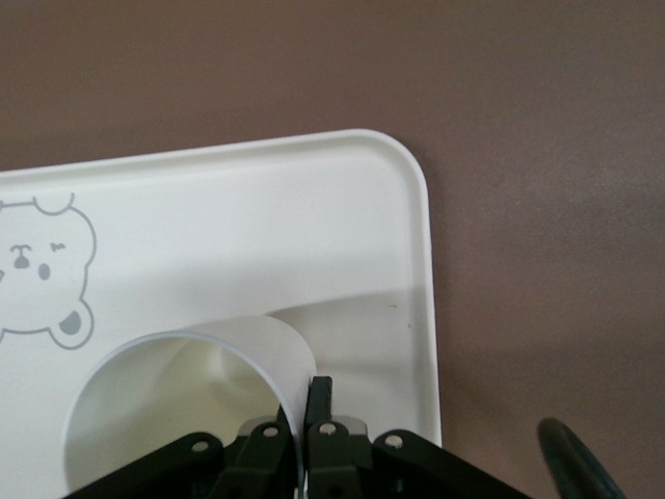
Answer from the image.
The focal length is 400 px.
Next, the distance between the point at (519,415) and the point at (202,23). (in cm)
25.8 centimetres.
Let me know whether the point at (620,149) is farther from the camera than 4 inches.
Yes.
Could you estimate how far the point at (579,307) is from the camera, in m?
0.182 metres.
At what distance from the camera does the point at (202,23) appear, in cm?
21.8 centimetres.
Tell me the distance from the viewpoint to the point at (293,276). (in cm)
20.6 centimetres.
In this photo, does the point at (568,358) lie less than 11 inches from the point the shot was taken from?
Yes.
